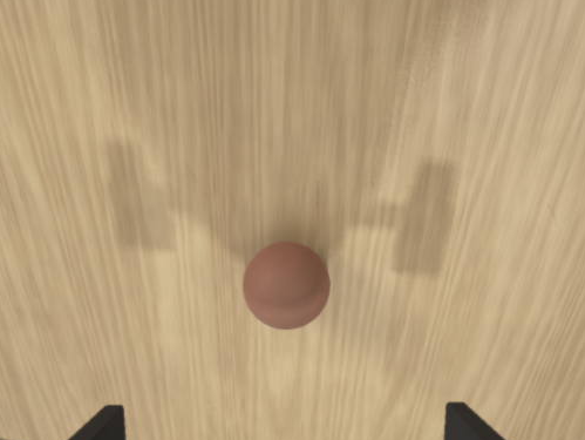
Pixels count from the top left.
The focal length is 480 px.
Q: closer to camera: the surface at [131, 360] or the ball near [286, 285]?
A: The ball near [286, 285].
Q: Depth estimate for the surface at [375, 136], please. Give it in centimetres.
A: 25.0 cm.
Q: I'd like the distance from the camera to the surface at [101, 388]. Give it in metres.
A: 0.401 m.
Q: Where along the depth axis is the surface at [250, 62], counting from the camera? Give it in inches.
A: 9.7 in.
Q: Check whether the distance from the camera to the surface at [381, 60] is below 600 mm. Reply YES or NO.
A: YES.
